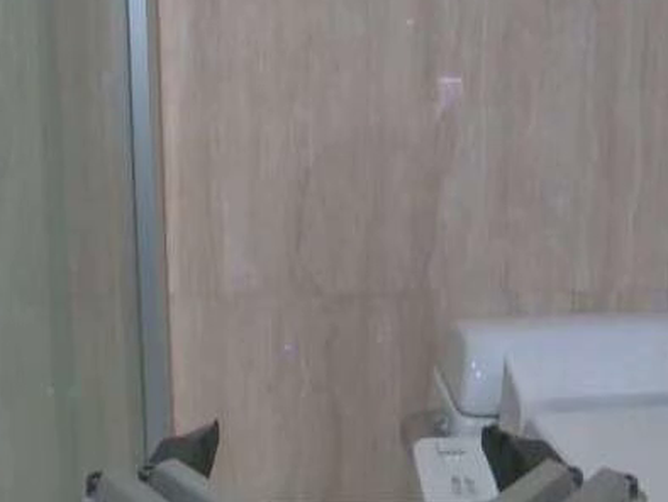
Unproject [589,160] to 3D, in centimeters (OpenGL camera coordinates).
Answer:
(35.3, 9.4, -76.4)

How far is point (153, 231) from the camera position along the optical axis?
2.390 ft

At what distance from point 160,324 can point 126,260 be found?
78mm

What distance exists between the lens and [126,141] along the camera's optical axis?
71.5 centimetres

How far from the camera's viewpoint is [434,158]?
0.754 m

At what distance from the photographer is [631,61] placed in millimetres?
753

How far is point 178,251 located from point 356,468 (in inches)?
13.38

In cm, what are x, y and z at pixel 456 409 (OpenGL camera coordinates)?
(13.9, -13.5, -61.9)

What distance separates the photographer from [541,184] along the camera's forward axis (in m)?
0.764

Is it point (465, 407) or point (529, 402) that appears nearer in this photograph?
point (529, 402)

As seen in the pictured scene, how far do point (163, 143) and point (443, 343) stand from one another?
440 mm

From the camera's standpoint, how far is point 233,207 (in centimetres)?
75.4

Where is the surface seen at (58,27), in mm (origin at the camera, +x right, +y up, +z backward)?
(-347, 210, -693)

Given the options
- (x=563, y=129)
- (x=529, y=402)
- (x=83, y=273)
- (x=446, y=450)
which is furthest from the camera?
(x=563, y=129)

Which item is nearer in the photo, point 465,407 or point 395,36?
point 465,407

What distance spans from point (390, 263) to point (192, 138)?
0.300 metres

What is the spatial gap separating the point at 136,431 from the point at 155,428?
0.036 meters

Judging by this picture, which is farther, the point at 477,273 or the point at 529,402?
the point at 477,273

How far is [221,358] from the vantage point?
76.6 cm

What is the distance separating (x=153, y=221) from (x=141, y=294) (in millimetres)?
74

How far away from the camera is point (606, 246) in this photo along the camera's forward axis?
778mm

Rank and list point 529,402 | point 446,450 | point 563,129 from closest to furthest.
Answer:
point 529,402, point 446,450, point 563,129

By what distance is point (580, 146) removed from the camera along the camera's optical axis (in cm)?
76.1
